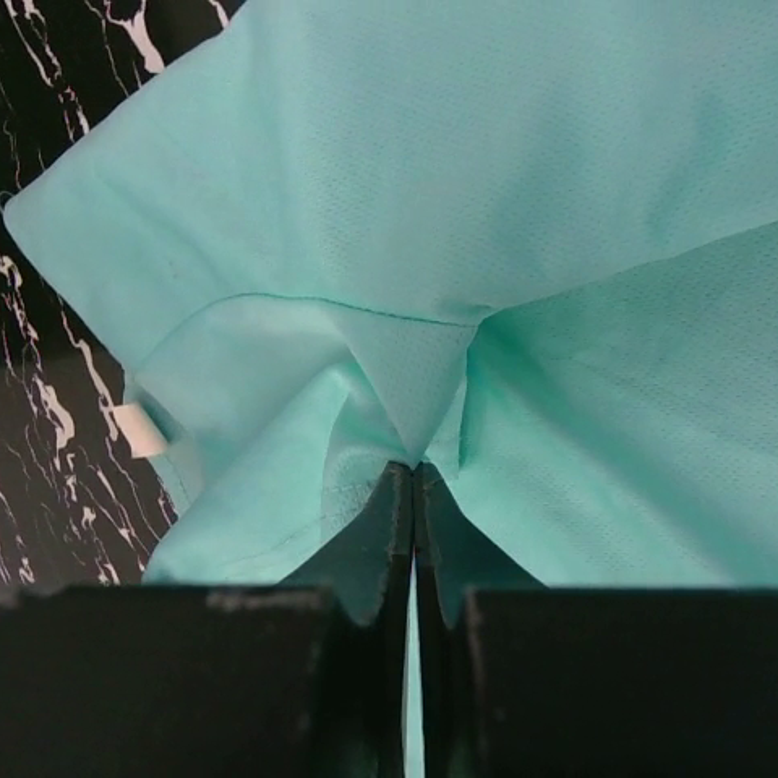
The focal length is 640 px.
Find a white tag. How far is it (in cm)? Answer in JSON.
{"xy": [138, 428], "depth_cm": 27.2}
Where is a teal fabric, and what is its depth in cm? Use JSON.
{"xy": [587, 255], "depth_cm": 15.1}
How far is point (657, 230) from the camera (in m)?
0.143
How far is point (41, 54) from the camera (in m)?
0.252
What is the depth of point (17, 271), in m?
0.317
